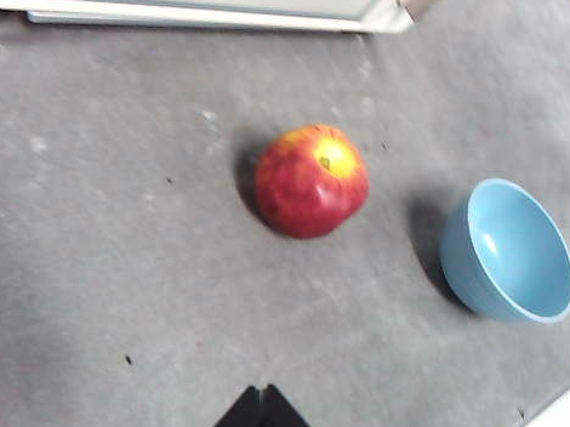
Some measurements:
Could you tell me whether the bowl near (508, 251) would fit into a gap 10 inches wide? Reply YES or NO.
YES
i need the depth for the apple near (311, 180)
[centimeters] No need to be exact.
36 centimeters
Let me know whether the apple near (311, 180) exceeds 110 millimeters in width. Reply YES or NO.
NO
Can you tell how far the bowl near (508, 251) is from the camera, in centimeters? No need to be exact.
50 centimeters
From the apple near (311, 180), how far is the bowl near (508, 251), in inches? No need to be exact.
9 inches
